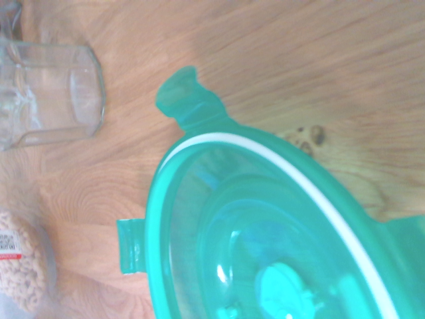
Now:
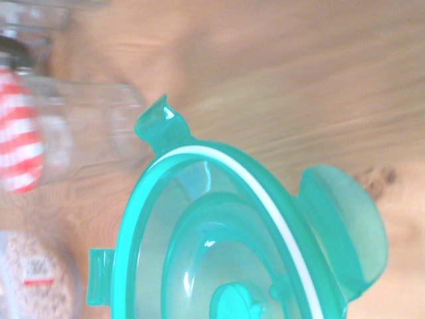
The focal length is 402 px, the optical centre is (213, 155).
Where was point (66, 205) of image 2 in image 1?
[39, 179]
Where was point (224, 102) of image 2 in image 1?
[168, 60]
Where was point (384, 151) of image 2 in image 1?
[318, 108]
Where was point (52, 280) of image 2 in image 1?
[20, 256]
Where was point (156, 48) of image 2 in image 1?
[108, 5]
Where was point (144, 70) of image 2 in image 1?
[98, 30]
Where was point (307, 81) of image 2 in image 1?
[243, 30]
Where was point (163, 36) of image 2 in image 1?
out of view
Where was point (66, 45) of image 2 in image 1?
[34, 9]
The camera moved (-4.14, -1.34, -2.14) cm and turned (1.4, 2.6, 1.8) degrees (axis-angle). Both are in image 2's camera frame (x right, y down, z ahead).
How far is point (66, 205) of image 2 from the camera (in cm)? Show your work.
Match in image 1: (39, 179)
Lens distortion: small
Corrected for the turn = (39, 179) rotated by (-1.4, -2.6, -1.8) degrees = (18, 195)
Disparity in x = 18 − 66 = -48 px
Pixels from centre = 18 − 213 = -195 px
Depth = (focal length × move right − pixels from centre × move ahead) / disparity = (402 × (-4.14) − (-195) × (-2.14)) / (-48) = (-1664.28 − 417.3) / (-48) = -2081.58 / (-48) = 43.4 cm
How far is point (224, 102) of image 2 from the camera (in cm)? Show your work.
Match in image 1: (168, 60)
Lens distortion: small
Corrected for the turn = (168, 60) rotated by (-1.4, -2.6, -1.8) degrees = (147, 71)
Disparity in x = 147 − 224 = -77 px
Pixels from centre = 147 − 213 = -66 px
Depth = (focal length × move right − pixels from centre × move ahead) / disparity = (402 × (-4.14) − (-66) × (-2.14)) / (-77) = (-1664.28 − 141.24) / (-77) = -1805.52 / (-77) = 23.4 cm
